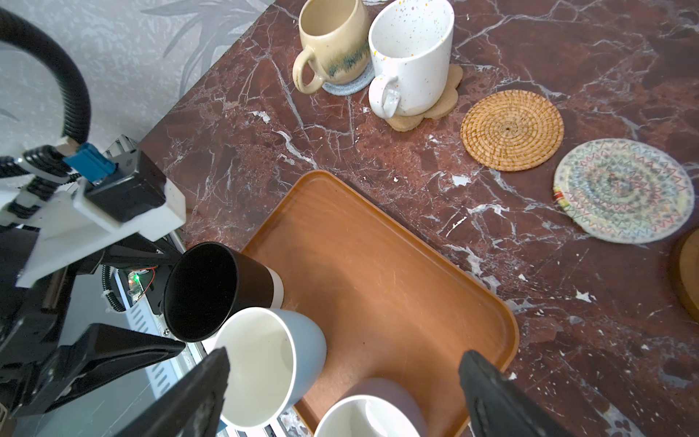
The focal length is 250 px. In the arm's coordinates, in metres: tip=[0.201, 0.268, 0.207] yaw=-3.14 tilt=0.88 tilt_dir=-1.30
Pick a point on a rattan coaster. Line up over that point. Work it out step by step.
Rattan coaster: at (513, 123)
Where the gripper would land: (392, 336)
Error right in the picture ~ 0.165 m
Error up in the picture ~ 0.223 m
Picture right, in the arm's axes = (cos(yaw), sin(yaw)) = (cos(-3.14), sin(-3.14)) = (-1.000, -0.002)
Picture up, in the arm's axes = (-sin(yaw), cos(yaw)) = (0.002, -1.000)
Move = error right * picture right + error up * picture up = 0.165 * (-1.000, -0.002) + 0.223 * (0.002, -1.000) = (-0.165, -0.223) m
New position = tip + move = (0.201, 0.268) + (-0.165, -0.223) = (0.036, 0.045) m
Length of the move = sqrt((-0.165)**2 + (-0.223)**2) = 0.277 m
Already lined up (within 0.02 m)? 0.277 >= 0.02, so no
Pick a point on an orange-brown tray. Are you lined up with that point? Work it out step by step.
Orange-brown tray: at (399, 310)
Where the gripper would land: (392, 336)
Error right in the picture ~ 0.009 m
Error up in the picture ~ 0.025 m
Picture right, in the arm's axes = (cos(yaw), sin(yaw)) = (cos(-3.14), sin(-3.14)) = (-1.000, -0.002)
Picture up, in the arm's axes = (-sin(yaw), cos(yaw)) = (0.002, -1.000)
Move = error right * picture right + error up * picture up = 0.009 * (-1.000, -0.002) + 0.025 * (0.002, -1.000) = (-0.009, -0.025) m
New position = tip + move = (0.201, 0.268) + (-0.009, -0.025) = (0.192, 0.243) m
Length of the move = sqrt((-0.009)**2 + (-0.025)**2) = 0.027 m
Lined up (within 0.02 m)? 0.027 >= 0.02, so no
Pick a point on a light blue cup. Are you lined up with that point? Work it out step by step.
Light blue cup: at (273, 342)
Where the gripper would land: (392, 336)
Error right in the picture ~ -0.129 m
Error up in the picture ~ -0.005 m
Picture right, in the arm's axes = (cos(yaw), sin(yaw)) = (cos(-3.14), sin(-3.14)) = (-1.000, -0.002)
Picture up, in the arm's axes = (-sin(yaw), cos(yaw)) = (0.002, -1.000)
Move = error right * picture right + error up * picture up = -0.129 * (-1.000, -0.002) + (-0.005) * (0.002, -1.000) = (0.129, 0.005) m
New position = tip + move = (0.201, 0.268) + (0.129, 0.005) = (0.330, 0.273) m
Length of the move = sqrt(0.129**2 + 0.005**2) = 0.129 m
Lined up (within 0.02 m)? 0.129 >= 0.02, so no
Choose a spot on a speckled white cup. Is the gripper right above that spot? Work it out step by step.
Speckled white cup: at (411, 32)
Where the gripper would land: (392, 336)
Error right in the picture ~ 0.060 m
Error up in the picture ~ 0.331 m
Picture right, in the arm's axes = (cos(yaw), sin(yaw)) = (cos(-3.14), sin(-3.14)) = (-1.000, -0.002)
Picture up, in the arm's axes = (-sin(yaw), cos(yaw)) = (0.002, -1.000)
Move = error right * picture right + error up * picture up = 0.060 * (-1.000, -0.002) + 0.331 * (0.002, -1.000) = (-0.059, -0.331) m
New position = tip + move = (0.201, 0.268) + (-0.059, -0.331) = (0.142, -0.063) m
Length of the move = sqrt((-0.059)**2 + (-0.331)**2) = 0.336 m
Lined up (within 0.02 m)? 0.336 >= 0.02, so no
